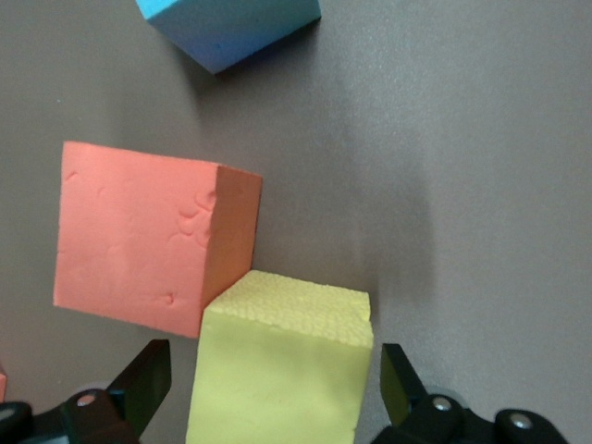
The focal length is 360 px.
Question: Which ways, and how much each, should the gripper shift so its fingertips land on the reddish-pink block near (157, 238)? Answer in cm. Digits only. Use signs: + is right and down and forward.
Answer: -3.8, -6.1, -3.6

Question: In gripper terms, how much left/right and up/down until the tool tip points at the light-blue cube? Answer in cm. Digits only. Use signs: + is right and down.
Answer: -2.2, -14.1

